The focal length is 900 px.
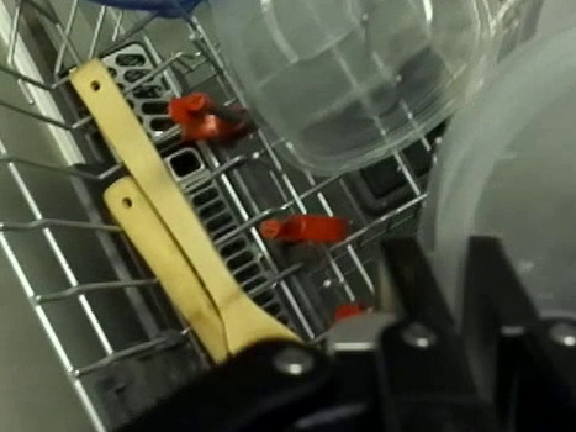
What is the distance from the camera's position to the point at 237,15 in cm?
56.1

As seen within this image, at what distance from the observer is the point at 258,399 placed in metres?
0.113

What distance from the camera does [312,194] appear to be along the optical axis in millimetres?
594

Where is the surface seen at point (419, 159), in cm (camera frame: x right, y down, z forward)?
(8.4, -3.6, 58.0)

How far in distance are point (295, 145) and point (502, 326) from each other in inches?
16.47

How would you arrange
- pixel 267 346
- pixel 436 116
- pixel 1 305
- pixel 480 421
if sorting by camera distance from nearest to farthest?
pixel 480 421, pixel 267 346, pixel 436 116, pixel 1 305

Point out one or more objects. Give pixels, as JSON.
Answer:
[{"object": "round clear container", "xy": [350, 14]}]

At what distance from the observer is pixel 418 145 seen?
57.5 cm

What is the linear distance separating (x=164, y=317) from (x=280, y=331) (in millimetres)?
83

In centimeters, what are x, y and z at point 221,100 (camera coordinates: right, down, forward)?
(-4.4, -7.7, 60.1)

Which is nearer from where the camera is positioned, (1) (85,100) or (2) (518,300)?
(2) (518,300)

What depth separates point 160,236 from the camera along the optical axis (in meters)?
0.609

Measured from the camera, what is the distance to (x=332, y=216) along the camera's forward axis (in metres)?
0.580

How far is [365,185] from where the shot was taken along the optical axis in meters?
0.591

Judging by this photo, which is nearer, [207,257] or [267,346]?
[267,346]

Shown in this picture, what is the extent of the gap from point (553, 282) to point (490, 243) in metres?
0.036

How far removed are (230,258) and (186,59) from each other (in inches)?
5.43

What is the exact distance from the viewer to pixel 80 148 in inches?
24.87
